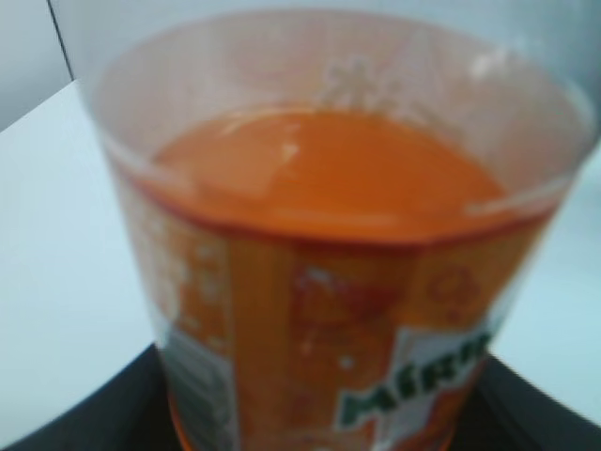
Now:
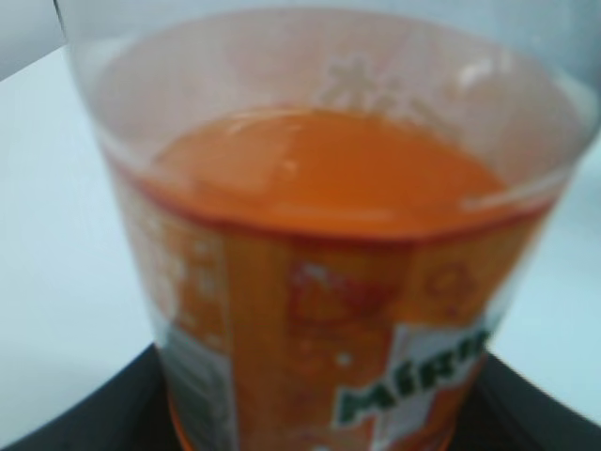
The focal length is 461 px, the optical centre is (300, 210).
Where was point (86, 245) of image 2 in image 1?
[119, 278]
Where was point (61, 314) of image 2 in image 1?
[106, 341]
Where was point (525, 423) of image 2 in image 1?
on the gripper
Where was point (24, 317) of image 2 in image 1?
[73, 347]
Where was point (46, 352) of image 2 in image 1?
[97, 377]
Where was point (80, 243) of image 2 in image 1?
[113, 276]
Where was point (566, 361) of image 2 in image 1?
[557, 348]
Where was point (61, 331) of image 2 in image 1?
[108, 357]
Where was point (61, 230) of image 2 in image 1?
[94, 266]
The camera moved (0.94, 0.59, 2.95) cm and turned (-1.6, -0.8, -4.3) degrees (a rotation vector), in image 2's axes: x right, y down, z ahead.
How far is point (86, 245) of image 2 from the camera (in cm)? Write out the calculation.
Match in image 1: (119, 278)
Lens distortion: small
Without the rotation = (119, 278) rotated by (1.6, 0.8, 4.3) degrees = (123, 251)
Shift in x = 123 - 86 = 37 px
Pixels from centre = 123 - 300 = -177 px
Depth = (focal length * move right - pixels from centre * move ahead) / shift = (461 * 0.94 - (-177) * 2.95) / 37 = (433.34 - (-522.15)) / 37 = 955.49 / 37 = 25.8 cm
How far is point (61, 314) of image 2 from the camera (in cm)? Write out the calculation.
Match in image 1: (106, 341)
Lens distortion: small
Without the rotation = (106, 341) rotated by (1.6, 0.8, 4.3) degrees = (106, 312)
Shift in x = 106 - 61 = 45 px
Pixels from centre = 106 - 300 = -194 px
Depth = (focal length * move right - pixels from centre * move ahead) / shift = (461 * 0.94 - (-194) * 2.95) / 45 = (433.34 - (-572.3)) / 45 = 1005.64 / 45 = 22.3 cm
